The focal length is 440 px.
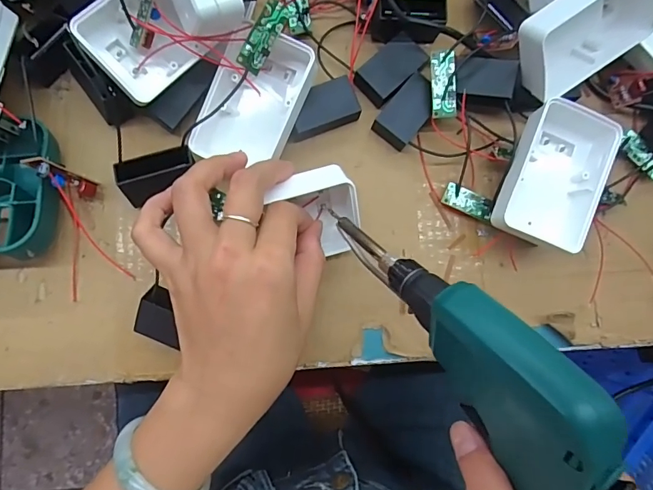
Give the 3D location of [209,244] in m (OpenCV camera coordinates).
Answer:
(-0.060, 0.000, 0.226)

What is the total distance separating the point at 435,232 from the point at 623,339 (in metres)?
0.156

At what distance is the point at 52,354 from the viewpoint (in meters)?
0.287

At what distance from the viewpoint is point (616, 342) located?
31.8 cm

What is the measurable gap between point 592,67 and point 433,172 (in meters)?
0.126

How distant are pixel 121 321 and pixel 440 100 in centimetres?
26.2

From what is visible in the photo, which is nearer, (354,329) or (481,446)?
(481,446)

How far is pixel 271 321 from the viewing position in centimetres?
22.1

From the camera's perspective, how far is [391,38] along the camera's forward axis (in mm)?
319

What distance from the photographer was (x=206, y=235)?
8.96 inches

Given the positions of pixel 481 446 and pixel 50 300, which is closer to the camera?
pixel 481 446

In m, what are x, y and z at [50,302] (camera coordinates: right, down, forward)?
(-0.182, 0.038, 0.290)

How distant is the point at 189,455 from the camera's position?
227 mm

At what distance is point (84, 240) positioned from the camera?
0.970 ft

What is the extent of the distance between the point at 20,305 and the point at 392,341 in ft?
0.811

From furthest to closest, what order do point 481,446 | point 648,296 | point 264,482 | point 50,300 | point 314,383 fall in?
point 314,383 > point 264,482 > point 648,296 > point 50,300 > point 481,446

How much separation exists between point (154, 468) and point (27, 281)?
15.4 cm

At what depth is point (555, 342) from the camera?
316mm

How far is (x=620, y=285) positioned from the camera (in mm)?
318

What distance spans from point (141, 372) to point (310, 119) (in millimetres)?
204

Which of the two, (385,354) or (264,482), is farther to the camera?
(264,482)

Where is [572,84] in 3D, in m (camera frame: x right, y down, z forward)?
(0.169, -0.111, 0.303)

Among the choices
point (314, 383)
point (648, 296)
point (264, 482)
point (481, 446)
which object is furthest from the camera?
point (314, 383)
